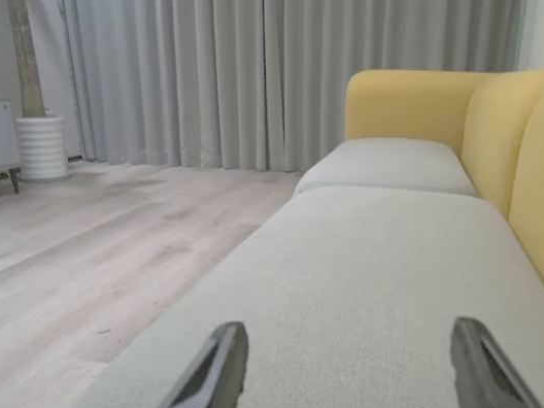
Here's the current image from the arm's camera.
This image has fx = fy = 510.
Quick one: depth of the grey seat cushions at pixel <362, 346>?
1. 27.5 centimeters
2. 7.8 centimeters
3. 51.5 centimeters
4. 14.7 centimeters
3. 51.5 centimeters
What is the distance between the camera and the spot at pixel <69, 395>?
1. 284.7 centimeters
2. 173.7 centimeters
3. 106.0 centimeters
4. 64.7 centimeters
3. 106.0 centimeters
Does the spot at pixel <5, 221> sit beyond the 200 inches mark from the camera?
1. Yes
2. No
2. No
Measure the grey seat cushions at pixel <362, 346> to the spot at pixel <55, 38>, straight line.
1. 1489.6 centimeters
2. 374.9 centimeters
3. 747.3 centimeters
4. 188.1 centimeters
2. 374.9 centimeters
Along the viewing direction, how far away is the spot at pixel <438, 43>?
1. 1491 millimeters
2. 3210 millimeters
2. 3210 millimeters
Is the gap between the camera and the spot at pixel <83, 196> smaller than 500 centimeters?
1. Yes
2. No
1. Yes
